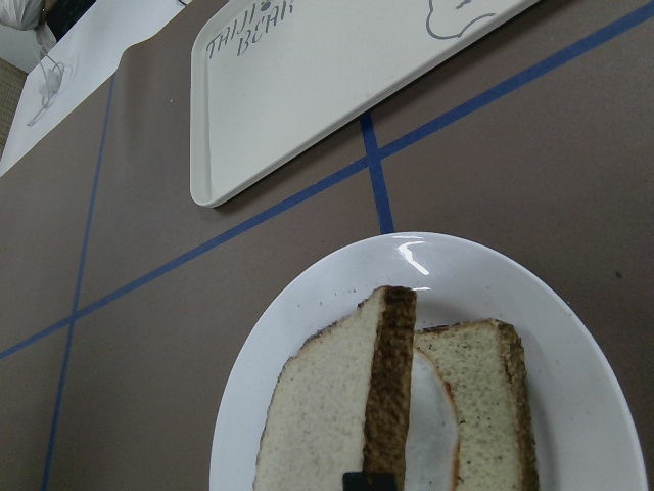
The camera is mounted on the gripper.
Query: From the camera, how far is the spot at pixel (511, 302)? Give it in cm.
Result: 21.7 centimeters
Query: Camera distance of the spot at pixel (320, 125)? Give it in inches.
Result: 15.2 inches
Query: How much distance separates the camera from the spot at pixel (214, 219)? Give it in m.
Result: 0.432 meters
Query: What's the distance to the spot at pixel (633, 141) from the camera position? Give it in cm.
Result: 23.8 centimeters
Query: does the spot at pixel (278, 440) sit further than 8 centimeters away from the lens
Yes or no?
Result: yes
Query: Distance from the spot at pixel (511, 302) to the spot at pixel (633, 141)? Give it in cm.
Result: 10.7 centimeters
